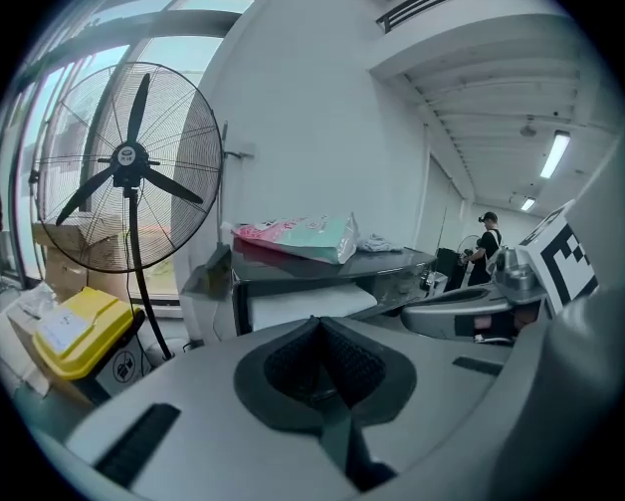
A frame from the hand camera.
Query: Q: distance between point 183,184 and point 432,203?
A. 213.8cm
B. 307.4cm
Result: B
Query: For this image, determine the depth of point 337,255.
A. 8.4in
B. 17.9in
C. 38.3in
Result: A
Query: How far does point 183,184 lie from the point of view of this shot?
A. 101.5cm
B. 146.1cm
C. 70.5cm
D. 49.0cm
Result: D
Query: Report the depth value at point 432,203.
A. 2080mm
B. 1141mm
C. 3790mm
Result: A
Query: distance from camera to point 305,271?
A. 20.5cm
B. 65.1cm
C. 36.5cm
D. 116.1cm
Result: A
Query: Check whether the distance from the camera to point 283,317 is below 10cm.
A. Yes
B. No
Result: B
